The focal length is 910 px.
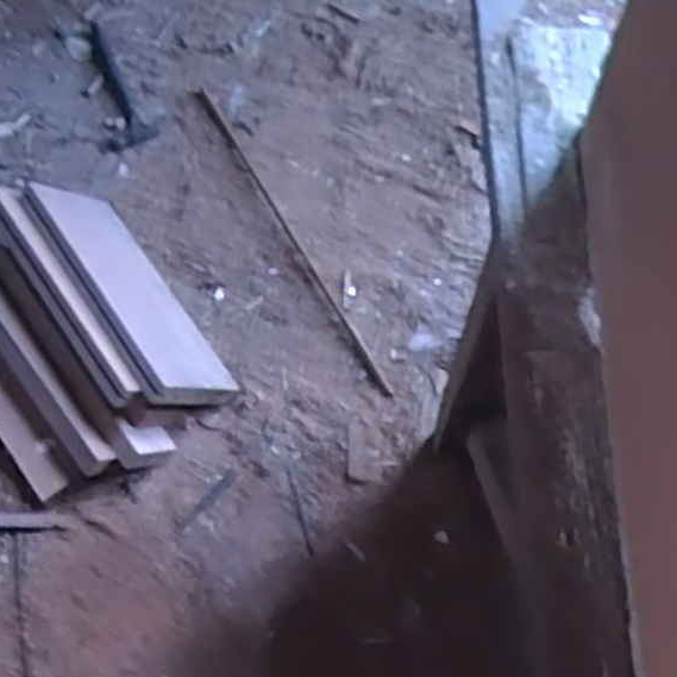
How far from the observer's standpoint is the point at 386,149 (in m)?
1.71

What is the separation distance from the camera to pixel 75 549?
4.462 feet

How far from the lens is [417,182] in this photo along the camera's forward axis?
1.67m

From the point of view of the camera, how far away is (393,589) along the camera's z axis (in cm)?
133.5

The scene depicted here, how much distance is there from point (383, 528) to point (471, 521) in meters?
0.14

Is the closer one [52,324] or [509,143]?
[509,143]

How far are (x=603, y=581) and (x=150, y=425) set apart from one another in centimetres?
85.8

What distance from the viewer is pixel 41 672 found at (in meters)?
1.29

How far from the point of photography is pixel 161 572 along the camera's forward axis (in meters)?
1.37

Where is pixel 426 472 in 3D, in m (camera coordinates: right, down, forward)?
(0.132, 0.202, 1.367)

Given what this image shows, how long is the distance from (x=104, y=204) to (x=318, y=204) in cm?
37.8

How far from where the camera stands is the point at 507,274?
0.84 metres

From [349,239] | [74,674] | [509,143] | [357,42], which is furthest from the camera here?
[357,42]

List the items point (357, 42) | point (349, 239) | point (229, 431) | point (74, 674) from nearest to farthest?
point (74, 674), point (229, 431), point (349, 239), point (357, 42)

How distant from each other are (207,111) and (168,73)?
0.402 ft

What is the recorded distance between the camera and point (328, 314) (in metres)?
1.54

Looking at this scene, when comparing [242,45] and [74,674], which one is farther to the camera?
[242,45]

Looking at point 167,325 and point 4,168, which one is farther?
point 4,168

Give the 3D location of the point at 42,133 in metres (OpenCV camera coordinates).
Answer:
(-0.560, -0.387, 1.724)

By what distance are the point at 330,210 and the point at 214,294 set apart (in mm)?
268

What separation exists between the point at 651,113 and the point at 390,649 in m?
0.89

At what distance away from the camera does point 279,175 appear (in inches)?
66.28

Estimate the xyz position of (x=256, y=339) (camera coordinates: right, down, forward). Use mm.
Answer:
(-137, 2, 1518)
